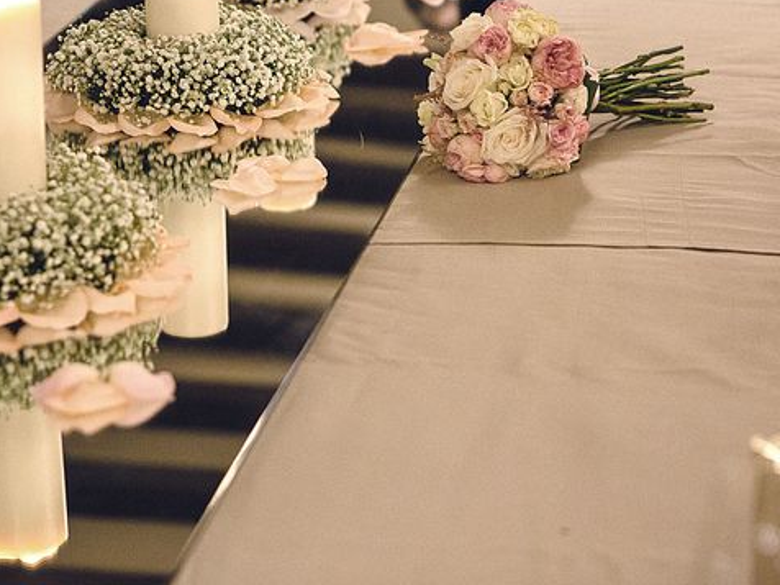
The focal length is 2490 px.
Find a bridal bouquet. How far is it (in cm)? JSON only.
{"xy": [536, 97], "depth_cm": 219.3}
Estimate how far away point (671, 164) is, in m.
2.28
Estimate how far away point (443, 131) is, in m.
2.23
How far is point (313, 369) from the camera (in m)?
1.85
